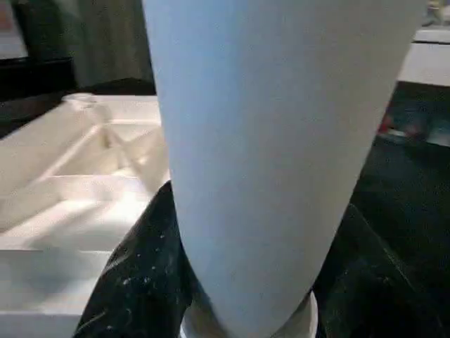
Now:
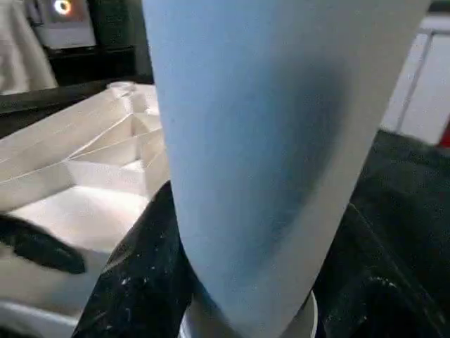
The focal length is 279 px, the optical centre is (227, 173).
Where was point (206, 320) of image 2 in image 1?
on the gripper
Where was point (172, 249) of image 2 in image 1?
on the gripper
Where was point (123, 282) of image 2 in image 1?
on the gripper
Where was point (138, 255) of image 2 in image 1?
on the gripper
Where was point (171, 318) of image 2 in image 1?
on the gripper
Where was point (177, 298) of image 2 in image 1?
on the gripper
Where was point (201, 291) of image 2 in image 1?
on the gripper
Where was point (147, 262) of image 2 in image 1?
on the gripper
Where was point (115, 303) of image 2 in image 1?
on the gripper
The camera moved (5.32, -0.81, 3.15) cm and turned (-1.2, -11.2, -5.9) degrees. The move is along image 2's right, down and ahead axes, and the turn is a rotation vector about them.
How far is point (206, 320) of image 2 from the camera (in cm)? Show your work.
In image 1: it moves with the camera, so can't triangulate
Estimated depth: about 8.1 cm
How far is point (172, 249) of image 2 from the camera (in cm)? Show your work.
In image 1: it moves with the camera, so can't triangulate
Estimated depth: about 6.7 cm
